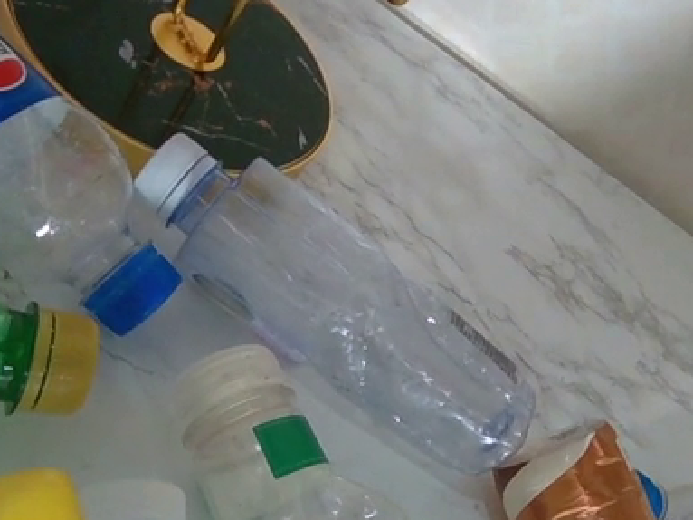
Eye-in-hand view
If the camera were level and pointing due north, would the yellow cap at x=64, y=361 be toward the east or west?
west
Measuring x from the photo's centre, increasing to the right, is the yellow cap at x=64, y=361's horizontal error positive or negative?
negative
